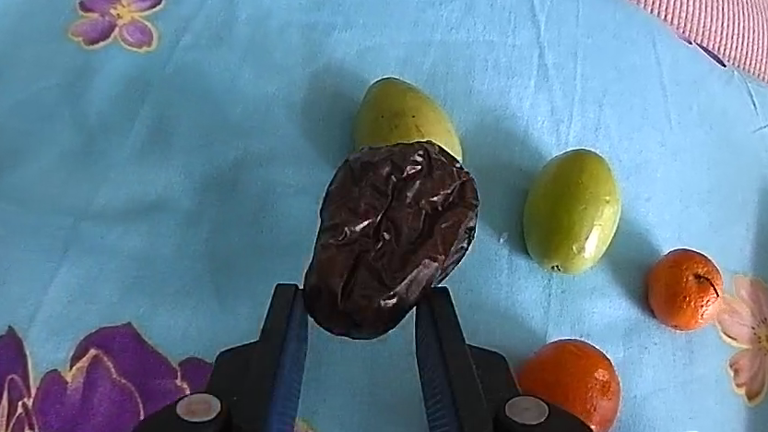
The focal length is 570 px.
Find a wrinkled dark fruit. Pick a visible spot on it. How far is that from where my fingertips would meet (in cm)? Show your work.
Where the fingertips would meet: pixel (353, 300), depth ~ 13.1 cm
Wrinkled dark fruit: pixel (398, 216), depth ~ 12.1 cm
Forward = object depth - fingertip depth = 12.1 - 13.1 = -1.0 cm
Right of the fingertips ~ 1.0 cm
Down from the fingertips ~ -2.1 cm
Distance = sqrt(forward**2 + right**2 + down**2) = sqrt((-1.0)**2 + 1.0**2 + (-2.1)**2) = 2.5 cm
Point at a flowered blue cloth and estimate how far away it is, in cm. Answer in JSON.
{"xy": [24, 157], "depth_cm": 17.9}
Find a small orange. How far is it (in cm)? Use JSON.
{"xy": [685, 282], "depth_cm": 20.2}
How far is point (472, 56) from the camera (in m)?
0.264
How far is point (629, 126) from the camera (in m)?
0.270
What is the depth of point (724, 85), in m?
0.319
